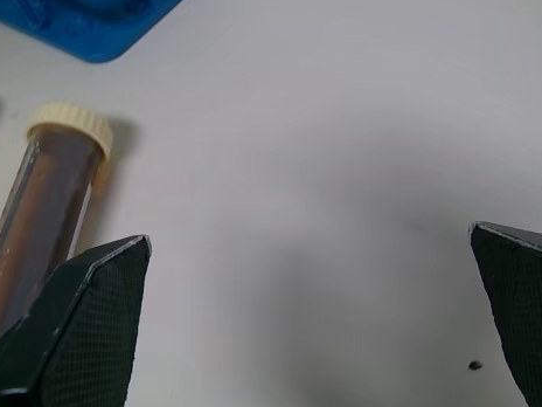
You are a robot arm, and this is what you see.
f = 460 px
**Question:** Which of the two, the point at (97, 227) or the point at (73, 304), is further from the camera? Reply in plain English.
**Answer:** The point at (97, 227) sits farther back.

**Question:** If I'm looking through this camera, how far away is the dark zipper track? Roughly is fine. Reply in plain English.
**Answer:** I don't see any dark zipper track in this image.

**Question:** what depth is the point at (35, 364) at
Roughly is fine. Reply in plain English.
**Answer:** 6 centimeters from the camera.

